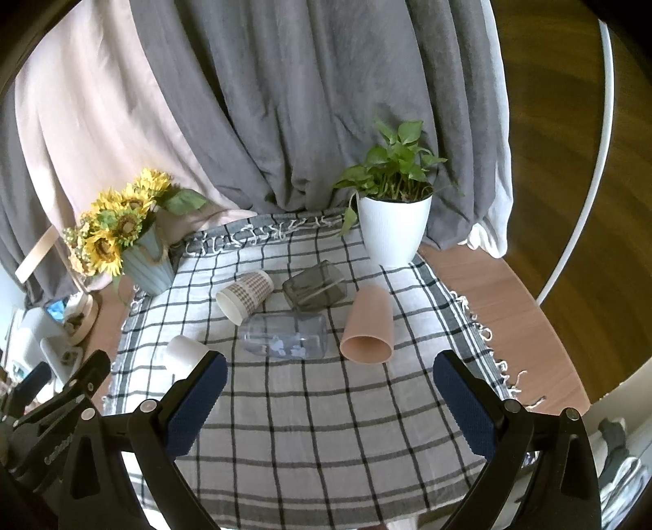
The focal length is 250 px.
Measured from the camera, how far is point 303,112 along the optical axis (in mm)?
377

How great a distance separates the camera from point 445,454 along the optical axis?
0.24 meters

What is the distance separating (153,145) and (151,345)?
42.7 cm

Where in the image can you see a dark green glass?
(314, 287)

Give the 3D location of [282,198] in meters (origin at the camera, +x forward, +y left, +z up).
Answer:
(0.565, 0.111, 0.193)

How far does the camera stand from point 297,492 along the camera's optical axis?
0.755ft

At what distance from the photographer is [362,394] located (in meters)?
0.33

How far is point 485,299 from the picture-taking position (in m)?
0.42

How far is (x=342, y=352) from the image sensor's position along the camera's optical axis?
349 millimetres

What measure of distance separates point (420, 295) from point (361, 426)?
0.826ft

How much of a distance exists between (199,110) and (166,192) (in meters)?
0.20

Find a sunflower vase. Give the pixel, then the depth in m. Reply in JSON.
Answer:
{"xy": [147, 265], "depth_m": 0.446}

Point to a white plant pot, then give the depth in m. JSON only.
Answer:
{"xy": [393, 228], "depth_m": 0.417}

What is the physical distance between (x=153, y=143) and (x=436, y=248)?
68.1 cm

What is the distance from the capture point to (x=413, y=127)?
36.9 centimetres

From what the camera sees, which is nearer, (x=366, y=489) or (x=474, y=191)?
(x=366, y=489)

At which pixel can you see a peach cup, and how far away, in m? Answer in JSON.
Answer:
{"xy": [368, 326], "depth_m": 0.326}

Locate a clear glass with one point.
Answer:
(285,334)

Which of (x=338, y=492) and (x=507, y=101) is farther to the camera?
(x=507, y=101)

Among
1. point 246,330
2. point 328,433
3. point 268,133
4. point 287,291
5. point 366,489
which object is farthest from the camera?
point 268,133

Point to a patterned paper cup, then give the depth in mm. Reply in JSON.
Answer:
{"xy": [244, 297], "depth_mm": 406}

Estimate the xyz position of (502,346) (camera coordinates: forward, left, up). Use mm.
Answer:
(342, -293, -113)

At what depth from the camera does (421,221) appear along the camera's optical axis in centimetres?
41.6
